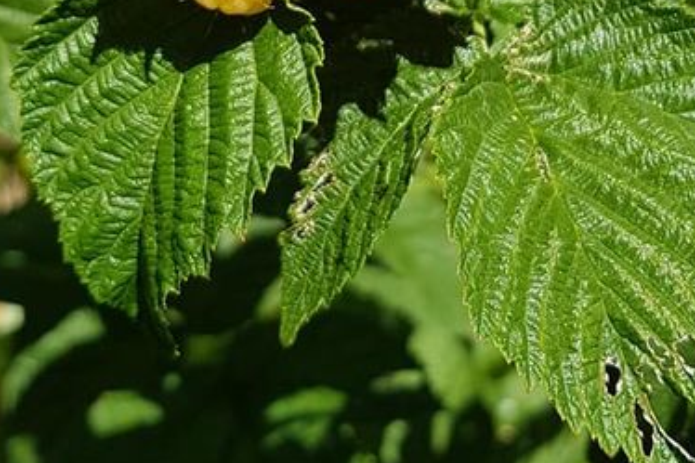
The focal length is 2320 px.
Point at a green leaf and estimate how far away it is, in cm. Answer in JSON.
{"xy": [158, 127], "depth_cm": 35.5}
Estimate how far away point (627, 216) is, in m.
0.342
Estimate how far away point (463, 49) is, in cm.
36.7
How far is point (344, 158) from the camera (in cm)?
35.5
